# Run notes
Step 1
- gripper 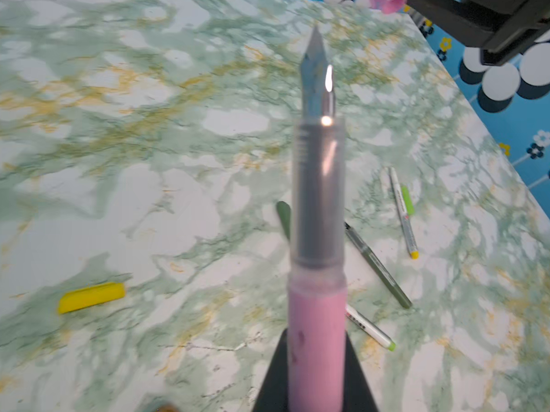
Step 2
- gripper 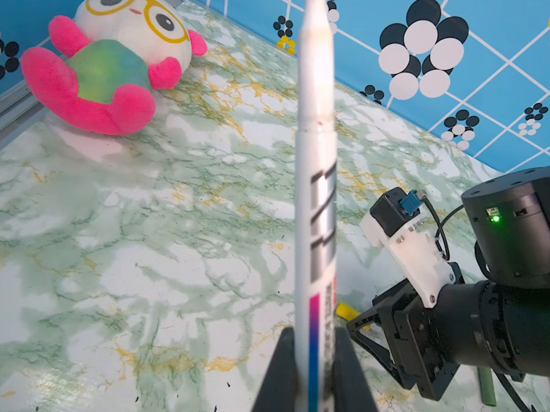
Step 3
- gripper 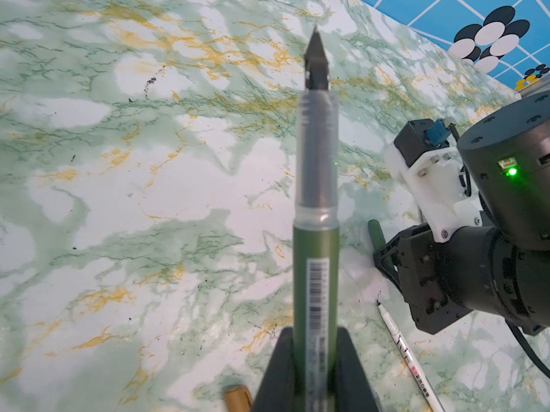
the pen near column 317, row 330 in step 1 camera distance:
5.8 cm
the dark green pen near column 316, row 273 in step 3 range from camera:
7.0 cm
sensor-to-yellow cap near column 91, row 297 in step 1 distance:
26.0 cm
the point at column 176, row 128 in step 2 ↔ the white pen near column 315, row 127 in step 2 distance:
35.7 cm
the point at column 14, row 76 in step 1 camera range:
31.2 cm
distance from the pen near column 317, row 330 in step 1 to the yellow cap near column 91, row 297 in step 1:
25.1 cm
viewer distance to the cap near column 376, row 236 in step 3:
32.5 cm
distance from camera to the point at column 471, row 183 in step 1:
49.9 cm
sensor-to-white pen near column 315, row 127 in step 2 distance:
6.4 cm
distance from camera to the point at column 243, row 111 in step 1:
38.8 cm
